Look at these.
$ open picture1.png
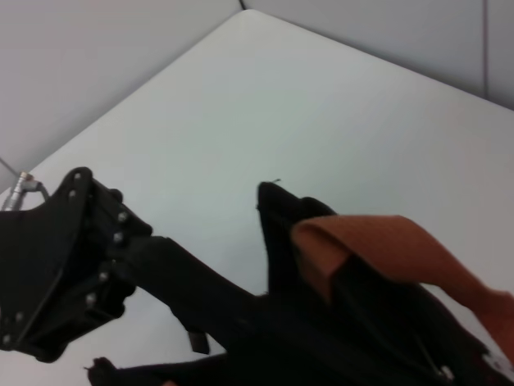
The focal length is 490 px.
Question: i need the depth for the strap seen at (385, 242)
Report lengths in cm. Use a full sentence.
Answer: By my estimate, the strap seen at (385, 242) is 17.9cm from the camera.

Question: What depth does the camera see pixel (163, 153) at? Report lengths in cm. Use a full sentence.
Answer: Pixel (163, 153) is at a depth of 60.0cm.

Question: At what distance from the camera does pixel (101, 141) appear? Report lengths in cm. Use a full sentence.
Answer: Pixel (101, 141) sits 65.9cm from the camera.

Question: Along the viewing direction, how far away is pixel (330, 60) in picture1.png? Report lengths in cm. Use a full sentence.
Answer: Relative to the camera, pixel (330, 60) in picture1.png sits at a depth of 60.0cm.

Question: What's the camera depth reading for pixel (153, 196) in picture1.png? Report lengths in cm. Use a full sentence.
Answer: Measured from the camera, pixel (153, 196) in picture1.png is 56.0cm away.

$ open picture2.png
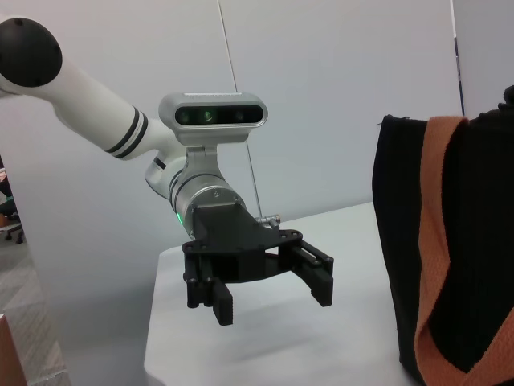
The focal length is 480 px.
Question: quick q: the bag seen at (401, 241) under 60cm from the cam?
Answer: yes

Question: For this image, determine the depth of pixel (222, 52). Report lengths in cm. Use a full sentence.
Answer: Pixel (222, 52) is at a depth of 80.5cm.

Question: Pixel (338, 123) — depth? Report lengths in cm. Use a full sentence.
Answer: In this image, the depth of pixel (338, 123) is roughly 87.0cm.

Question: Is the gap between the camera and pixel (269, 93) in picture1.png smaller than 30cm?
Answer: no

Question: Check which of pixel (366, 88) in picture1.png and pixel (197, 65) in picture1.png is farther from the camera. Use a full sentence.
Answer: Of pixel (366, 88) in picture1.png and pixel (197, 65) in picture1.png, the more remote from the camera is pixel (197, 65) in picture1.png.

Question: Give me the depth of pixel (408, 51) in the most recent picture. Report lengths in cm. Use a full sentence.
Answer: Pixel (408, 51) in the most recent picture has a depth from the camera of 86.5cm.

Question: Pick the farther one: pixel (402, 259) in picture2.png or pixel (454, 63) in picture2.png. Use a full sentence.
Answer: For pixel (402, 259) in picture2.png versus pixel (454, 63) in picture2.png, the deeper object is pixel (454, 63) in picture2.png.

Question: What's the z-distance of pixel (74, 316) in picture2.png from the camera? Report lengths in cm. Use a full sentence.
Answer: Relative to the camera, pixel (74, 316) in picture2.png sits at a depth of 85.6cm.

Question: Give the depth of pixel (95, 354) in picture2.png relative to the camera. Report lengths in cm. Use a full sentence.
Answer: The camera sees pixel (95, 354) in picture2.png at a depth of 87.4cm.

